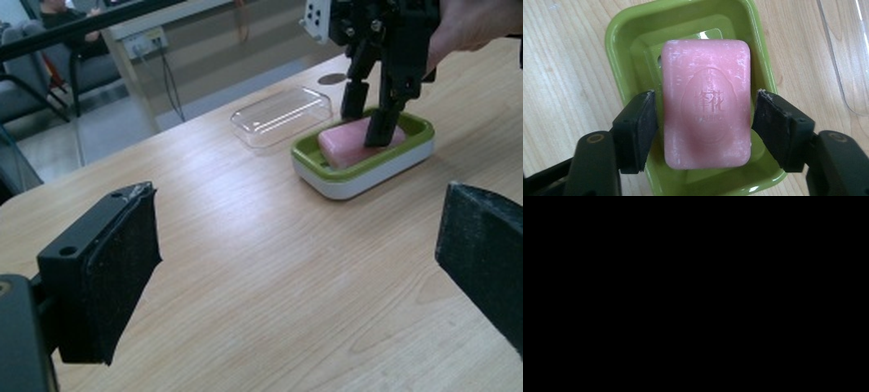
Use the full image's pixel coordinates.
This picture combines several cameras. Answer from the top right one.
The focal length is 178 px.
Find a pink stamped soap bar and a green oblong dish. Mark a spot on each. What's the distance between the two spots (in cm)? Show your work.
Pink stamped soap bar: at (707, 101), depth: about 8.2 cm
Green oblong dish: at (621, 37), depth: about 10.1 cm
Difference across the image: about 6.0 cm
Depth difference = 10.1 - 8.2 = 1.9 cm
Total distance = sqrt(difference across the image^2 + depth difference^2) = sqrt(6.0^2 + 1.9^2) = 6.3 cm
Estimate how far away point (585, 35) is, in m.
0.130
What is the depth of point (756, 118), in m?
0.093
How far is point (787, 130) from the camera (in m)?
0.069
